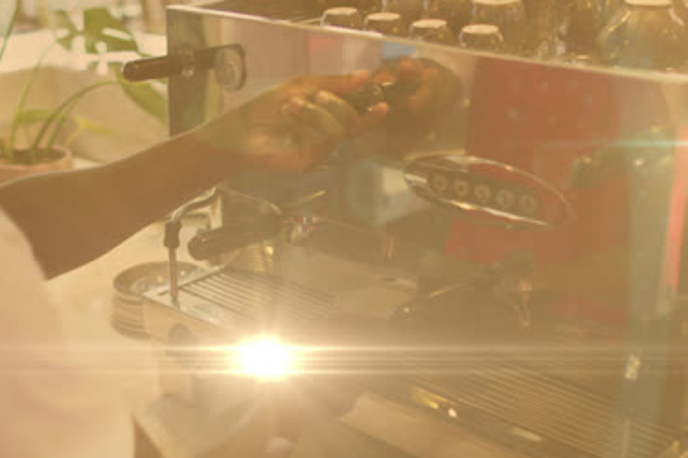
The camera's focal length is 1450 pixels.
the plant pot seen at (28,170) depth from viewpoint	251.6 cm.
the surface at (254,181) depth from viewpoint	178.4 cm.
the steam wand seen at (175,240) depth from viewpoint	179.6 cm.
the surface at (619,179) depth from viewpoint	143.0 cm.
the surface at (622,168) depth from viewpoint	142.6 cm.
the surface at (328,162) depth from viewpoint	168.3 cm.
